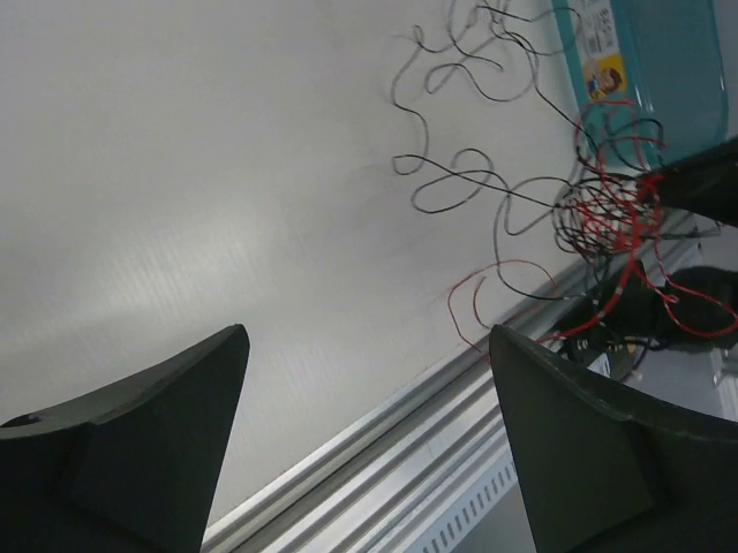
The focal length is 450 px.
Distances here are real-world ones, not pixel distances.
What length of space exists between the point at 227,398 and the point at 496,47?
0.484 m

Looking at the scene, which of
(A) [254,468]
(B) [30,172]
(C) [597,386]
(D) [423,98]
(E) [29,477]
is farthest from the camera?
(D) [423,98]

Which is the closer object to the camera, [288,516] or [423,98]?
[288,516]

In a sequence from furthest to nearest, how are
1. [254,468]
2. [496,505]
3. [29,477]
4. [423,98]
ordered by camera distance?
[496,505], [423,98], [254,468], [29,477]

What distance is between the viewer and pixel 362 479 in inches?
14.84

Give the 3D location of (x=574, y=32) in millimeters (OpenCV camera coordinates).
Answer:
(258, -297, 513)

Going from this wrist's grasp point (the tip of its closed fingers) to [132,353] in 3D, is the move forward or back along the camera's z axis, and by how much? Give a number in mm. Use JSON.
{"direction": "forward", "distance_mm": 141}

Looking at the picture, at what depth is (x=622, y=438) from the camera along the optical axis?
0.226 feet

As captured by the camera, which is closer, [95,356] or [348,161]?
[95,356]

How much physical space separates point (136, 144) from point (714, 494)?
12.83 inches

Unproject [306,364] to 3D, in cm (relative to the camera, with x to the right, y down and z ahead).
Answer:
(-4.0, 6.2, 35.3)

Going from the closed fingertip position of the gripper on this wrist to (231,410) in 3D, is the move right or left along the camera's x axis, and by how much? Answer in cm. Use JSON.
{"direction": "left", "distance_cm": 3.6}

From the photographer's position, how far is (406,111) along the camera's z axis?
40.7 centimetres

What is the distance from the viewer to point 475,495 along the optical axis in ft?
1.445

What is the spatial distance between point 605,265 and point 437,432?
1.098 ft

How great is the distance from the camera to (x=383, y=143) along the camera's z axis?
39.3 cm

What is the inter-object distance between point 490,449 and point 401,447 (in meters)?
0.113

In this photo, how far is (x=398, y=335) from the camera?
1.307 ft

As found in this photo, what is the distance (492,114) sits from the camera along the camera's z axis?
465 millimetres

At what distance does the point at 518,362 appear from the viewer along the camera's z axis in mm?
120

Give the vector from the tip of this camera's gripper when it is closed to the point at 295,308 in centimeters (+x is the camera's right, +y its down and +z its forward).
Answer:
(-4.6, 0.1, 19.9)

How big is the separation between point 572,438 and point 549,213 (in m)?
0.479

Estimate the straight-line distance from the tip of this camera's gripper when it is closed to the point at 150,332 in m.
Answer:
0.199

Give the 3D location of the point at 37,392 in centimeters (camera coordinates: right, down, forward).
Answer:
(-18.6, 6.3, 26.4)

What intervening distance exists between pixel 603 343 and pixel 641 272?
13.8cm

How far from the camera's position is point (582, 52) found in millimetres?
514
